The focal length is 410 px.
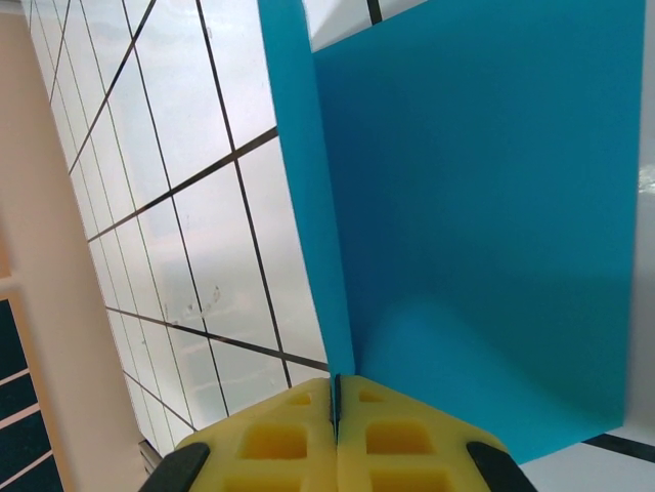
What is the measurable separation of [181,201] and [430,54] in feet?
0.656

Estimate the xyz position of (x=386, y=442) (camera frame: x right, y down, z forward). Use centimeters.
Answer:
(1.1, 3.4, 7.2)

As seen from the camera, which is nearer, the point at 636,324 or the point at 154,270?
the point at 636,324

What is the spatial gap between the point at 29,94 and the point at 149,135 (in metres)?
0.482

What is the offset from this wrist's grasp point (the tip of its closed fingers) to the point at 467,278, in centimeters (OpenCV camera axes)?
(3.5, -2.7, 1.3)

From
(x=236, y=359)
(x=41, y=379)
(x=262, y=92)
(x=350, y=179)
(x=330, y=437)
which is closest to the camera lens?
(x=330, y=437)

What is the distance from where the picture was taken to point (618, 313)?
0.082 metres

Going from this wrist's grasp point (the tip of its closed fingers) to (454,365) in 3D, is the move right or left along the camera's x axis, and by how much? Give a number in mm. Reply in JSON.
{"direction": "right", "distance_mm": 35}

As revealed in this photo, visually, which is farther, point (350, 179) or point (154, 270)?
point (154, 270)

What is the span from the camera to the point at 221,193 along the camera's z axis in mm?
212

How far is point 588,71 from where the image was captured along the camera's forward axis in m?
0.077

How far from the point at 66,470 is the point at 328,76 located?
0.713 m

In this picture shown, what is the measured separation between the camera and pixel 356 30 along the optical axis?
0.118 m

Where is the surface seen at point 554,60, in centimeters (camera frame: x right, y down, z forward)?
(4.6, -3.8, 8.1)

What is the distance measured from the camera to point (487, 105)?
0.092 meters

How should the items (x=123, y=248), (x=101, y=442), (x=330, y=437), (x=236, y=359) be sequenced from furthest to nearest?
1. (x=101, y=442)
2. (x=123, y=248)
3. (x=236, y=359)
4. (x=330, y=437)

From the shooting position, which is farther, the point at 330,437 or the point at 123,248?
the point at 123,248

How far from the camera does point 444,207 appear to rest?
0.350 feet

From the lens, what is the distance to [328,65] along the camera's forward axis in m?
0.128

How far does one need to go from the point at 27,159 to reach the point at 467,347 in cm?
70.1

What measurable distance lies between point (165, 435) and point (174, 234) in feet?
1.039

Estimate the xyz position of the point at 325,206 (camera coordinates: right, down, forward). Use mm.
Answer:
(0, -15, 144)

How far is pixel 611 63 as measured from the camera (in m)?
0.074

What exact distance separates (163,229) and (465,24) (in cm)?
26.4

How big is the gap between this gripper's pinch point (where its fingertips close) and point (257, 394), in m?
0.159

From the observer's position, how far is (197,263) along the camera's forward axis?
26.5 centimetres

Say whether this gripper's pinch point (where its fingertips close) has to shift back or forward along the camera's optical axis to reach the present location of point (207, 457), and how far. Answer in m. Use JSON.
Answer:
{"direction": "back", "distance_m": 0.033}
